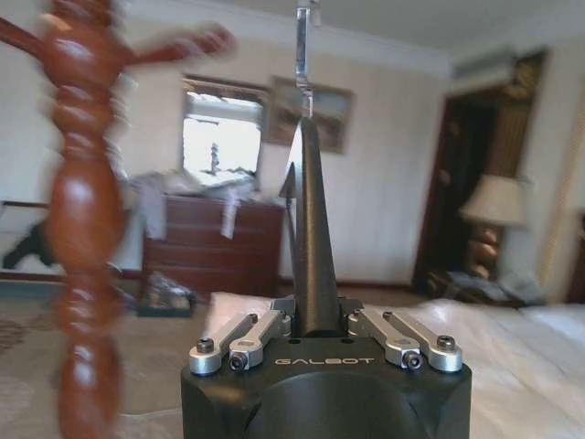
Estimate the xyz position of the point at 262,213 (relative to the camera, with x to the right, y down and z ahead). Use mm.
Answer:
(-267, -90, 3053)

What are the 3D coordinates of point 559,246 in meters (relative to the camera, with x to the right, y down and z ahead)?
(1.709, 0.143, 2.300)

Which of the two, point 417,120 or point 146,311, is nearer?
point 146,311

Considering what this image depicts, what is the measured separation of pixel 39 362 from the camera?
1.994 metres

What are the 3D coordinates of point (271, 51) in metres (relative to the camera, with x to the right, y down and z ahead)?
(-0.205, -1.573, 3.271)

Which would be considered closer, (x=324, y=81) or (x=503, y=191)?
(x=503, y=191)

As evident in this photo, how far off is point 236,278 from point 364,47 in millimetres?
2482

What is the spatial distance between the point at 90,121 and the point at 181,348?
220.2 cm

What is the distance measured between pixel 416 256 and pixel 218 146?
7.756ft

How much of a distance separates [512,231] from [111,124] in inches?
115.51

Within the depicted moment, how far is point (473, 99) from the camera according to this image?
327.4cm

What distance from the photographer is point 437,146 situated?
3.716m

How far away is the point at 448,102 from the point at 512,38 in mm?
813

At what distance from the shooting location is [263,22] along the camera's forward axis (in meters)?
3.200

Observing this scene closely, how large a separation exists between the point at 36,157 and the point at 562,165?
403.0 cm

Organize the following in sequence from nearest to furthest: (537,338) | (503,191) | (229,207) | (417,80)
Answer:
(537,338) → (503,191) → (229,207) → (417,80)

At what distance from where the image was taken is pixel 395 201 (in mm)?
3813

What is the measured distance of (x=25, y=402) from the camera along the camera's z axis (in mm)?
1693

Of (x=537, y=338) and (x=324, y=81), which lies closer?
(x=537, y=338)

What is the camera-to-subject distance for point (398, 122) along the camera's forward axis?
11.995 feet

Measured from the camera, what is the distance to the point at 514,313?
180.7cm

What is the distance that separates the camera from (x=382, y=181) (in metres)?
3.743

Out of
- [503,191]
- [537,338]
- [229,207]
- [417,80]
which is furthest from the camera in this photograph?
[417,80]
